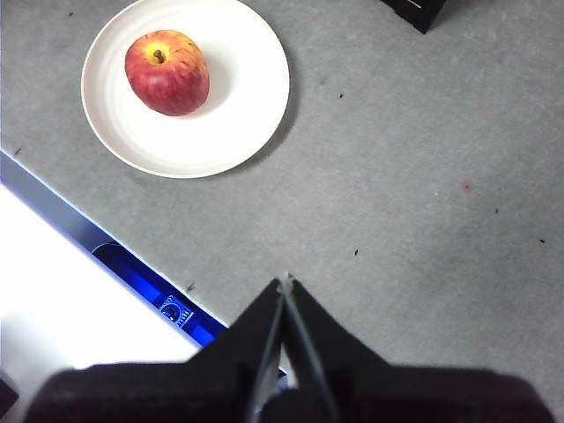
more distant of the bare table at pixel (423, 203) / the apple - the bare table
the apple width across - 0.069 m
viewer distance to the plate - 0.408 m
